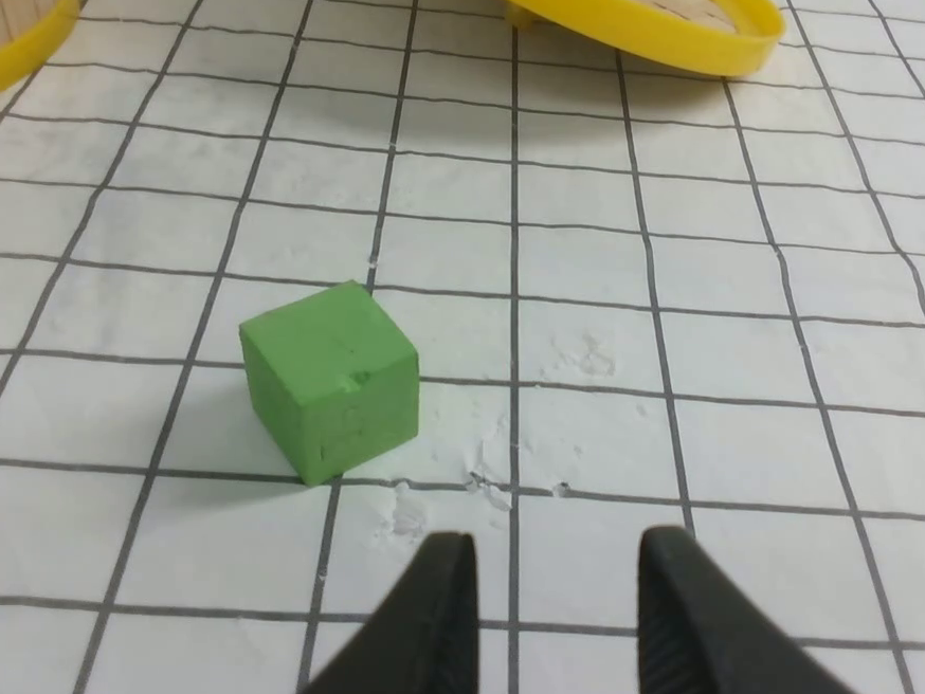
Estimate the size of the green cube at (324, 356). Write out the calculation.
True size: about 4.7 cm
Edges: (299, 300), (370, 459)
Apparent size = sqrt((370 - 299)^2 + (459 - 300)^2) = 174 px
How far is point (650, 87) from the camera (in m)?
0.42
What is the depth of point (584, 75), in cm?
42.6
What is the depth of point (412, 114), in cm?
39.1
